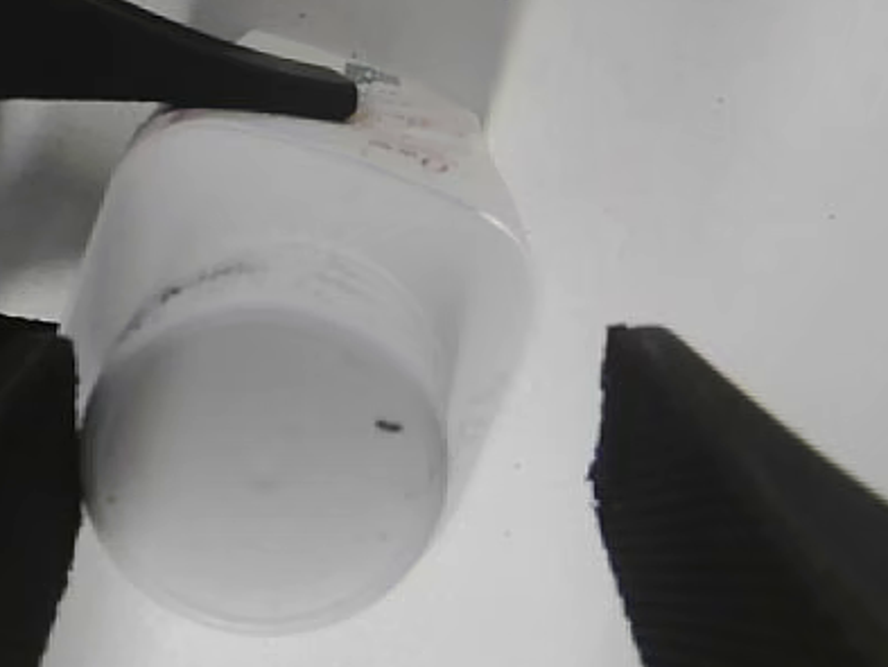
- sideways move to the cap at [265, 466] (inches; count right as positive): -0.3
